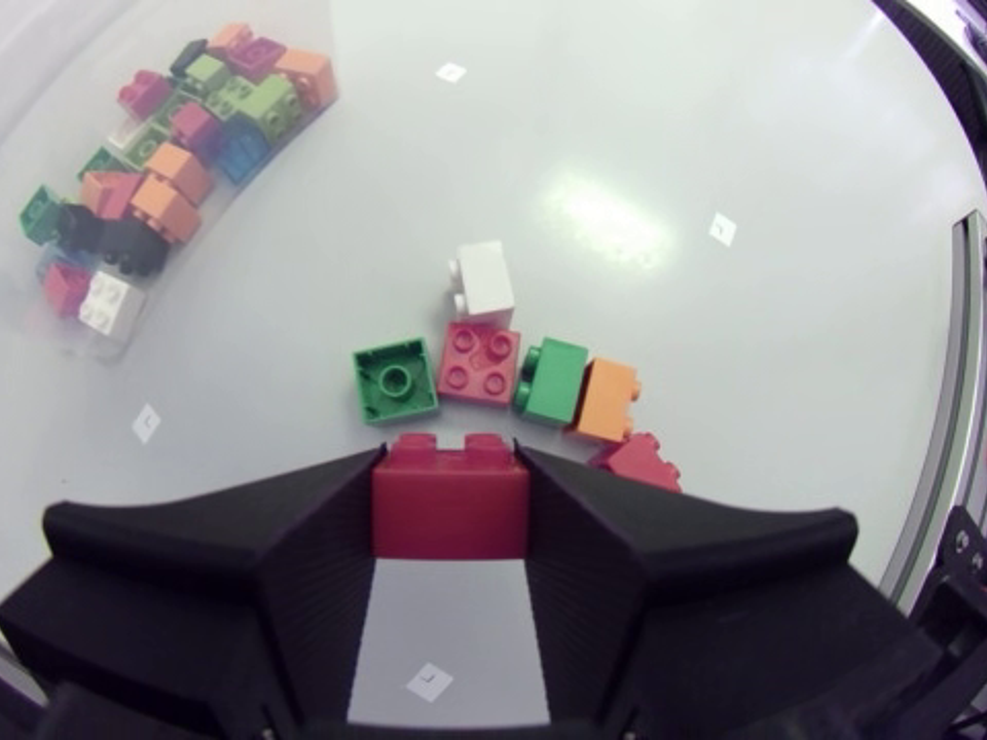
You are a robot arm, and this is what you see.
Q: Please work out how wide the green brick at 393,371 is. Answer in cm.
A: I'd put it at 3.2 cm.
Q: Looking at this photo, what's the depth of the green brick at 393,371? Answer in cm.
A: 19.7 cm.
